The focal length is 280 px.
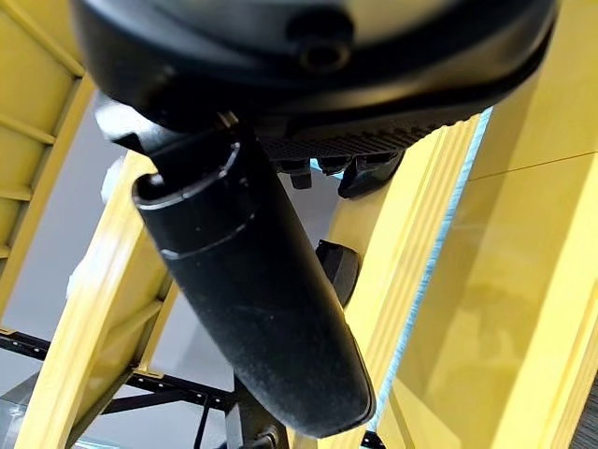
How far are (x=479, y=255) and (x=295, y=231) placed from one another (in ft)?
2.608

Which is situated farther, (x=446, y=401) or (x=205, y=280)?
(x=446, y=401)

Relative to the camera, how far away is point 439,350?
72.7 centimetres

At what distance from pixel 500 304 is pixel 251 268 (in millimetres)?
732

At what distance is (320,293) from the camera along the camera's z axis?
7.4cm

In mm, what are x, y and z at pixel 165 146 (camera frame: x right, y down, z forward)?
(-26, -17, 56)

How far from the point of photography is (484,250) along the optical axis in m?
0.708

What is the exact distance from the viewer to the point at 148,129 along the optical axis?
55 millimetres

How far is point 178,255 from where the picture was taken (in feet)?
0.204

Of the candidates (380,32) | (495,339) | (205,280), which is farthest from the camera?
(495,339)

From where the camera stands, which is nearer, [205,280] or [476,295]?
[205,280]

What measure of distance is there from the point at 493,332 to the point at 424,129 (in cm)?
70.8

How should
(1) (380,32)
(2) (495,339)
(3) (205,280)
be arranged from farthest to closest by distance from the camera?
(2) (495,339)
(3) (205,280)
(1) (380,32)

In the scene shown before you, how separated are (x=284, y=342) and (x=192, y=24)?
69 mm

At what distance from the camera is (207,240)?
0.060m

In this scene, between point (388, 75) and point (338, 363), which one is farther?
point (338, 363)

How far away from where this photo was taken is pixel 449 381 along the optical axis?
0.668 metres

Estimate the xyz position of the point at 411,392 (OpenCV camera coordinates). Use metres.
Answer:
(0.309, 0.434, 0.763)

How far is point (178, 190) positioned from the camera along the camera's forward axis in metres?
0.058

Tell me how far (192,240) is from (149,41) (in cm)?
3.6

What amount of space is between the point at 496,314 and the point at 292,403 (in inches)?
27.49

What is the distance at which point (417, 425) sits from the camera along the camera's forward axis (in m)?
0.708

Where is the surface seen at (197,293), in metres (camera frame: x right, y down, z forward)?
(-0.024, 0.014, 0.067)
